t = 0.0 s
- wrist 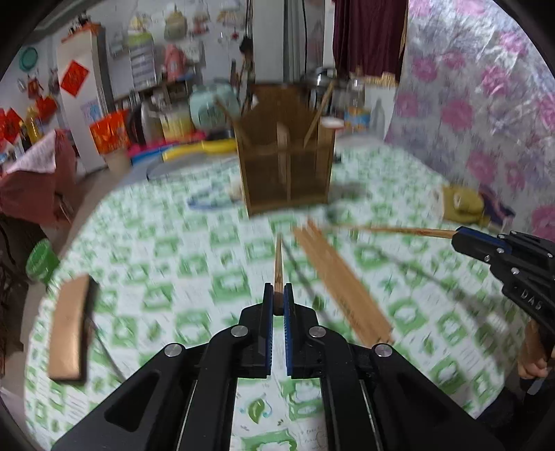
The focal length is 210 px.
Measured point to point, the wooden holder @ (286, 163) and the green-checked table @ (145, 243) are 25.5 centimeters apart.
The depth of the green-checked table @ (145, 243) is 29.9 centimeters.
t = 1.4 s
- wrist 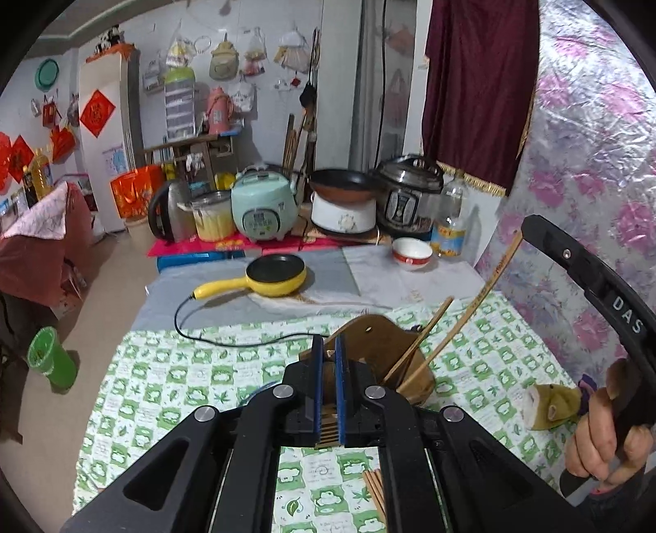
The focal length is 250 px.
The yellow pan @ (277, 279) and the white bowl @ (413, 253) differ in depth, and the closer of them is the yellow pan.
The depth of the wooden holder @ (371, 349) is 26.8 centimeters.
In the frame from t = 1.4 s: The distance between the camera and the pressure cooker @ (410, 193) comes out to 75.7 centimeters.
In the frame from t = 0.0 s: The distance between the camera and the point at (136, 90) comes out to 128.5 centimeters.
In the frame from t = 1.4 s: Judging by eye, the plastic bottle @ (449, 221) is 67.5 centimeters from the camera.
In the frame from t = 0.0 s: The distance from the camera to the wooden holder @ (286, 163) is 29.8 centimeters.
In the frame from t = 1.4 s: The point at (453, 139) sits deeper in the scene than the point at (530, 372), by 37.5 centimeters.
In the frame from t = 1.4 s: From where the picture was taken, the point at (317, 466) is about 26.7 centimeters away.
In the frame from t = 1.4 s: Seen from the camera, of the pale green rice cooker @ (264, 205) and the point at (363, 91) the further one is the point at (363, 91).
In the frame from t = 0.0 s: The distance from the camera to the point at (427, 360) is 15.1 centimeters.
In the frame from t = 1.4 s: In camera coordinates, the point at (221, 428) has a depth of 6.2 centimeters.
